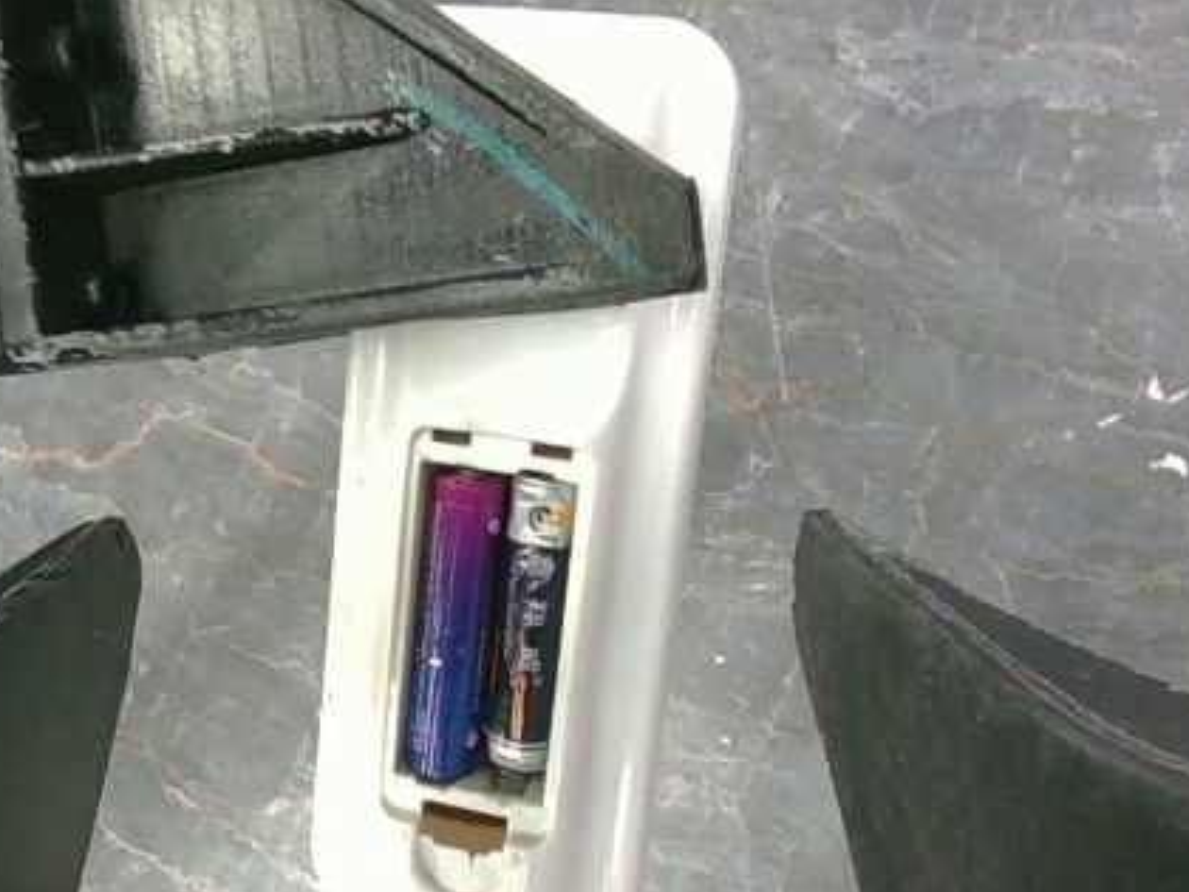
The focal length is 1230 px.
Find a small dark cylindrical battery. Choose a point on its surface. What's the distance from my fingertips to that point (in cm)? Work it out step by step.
Where the fingertips would meet: at (460, 544), depth ≈ 14.9 cm
Small dark cylindrical battery: at (533, 598), depth ≈ 16.2 cm
Ahead = object depth - fingertip depth = 16.2 - 14.9 = 1.3 cm
Right of the fingertips ≈ 0.9 cm
Down from the fingertips ≈ 0.9 cm
Distance = sqrt(ahead^2 + right^2 + down^2) = sqrt(1.3^2 + 0.9^2 + 0.9^2) = 1.8 cm
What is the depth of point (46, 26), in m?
0.152
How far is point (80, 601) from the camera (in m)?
0.127
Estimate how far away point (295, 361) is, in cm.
49.6
